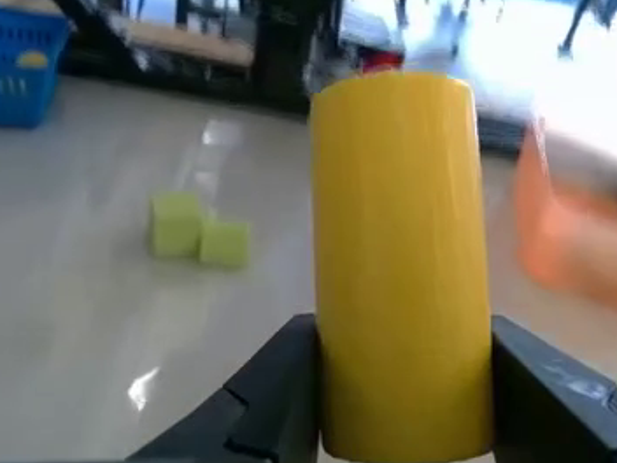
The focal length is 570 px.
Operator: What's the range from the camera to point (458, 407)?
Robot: Point (458, 407) sits about 8.4 cm away.
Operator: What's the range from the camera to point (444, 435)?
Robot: Point (444, 435) sits about 8.3 cm away.
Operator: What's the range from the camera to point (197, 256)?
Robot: Point (197, 256) sits about 37.2 cm away.
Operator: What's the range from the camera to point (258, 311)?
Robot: Point (258, 311) sits about 34.2 cm away.
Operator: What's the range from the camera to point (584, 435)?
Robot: Point (584, 435) sits about 6.2 cm away.
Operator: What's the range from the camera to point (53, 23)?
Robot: Point (53, 23) sits about 50.2 cm away.
